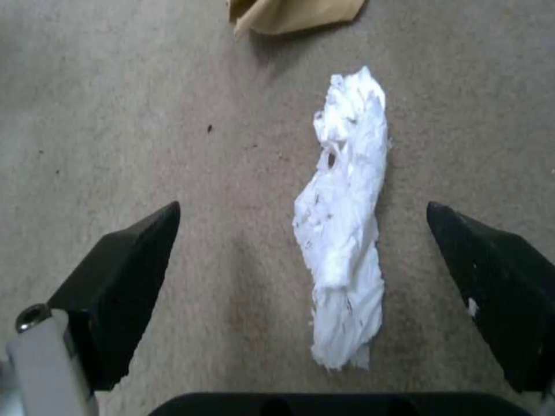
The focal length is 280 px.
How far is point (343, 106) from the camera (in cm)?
14.0
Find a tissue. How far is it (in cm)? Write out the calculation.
Pixel: (334, 221)
Endpoints: (294, 215), (375, 218)
Span in pixels = √((375 - 294)² + (218 - 215)²) = 81 px
Actual span ≈ 3.8 cm
Distance from the camera = focal length × actual span / span in pixels = 280 × 3.8 / 81 = 13.1 cm
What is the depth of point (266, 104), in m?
0.18
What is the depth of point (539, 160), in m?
0.15
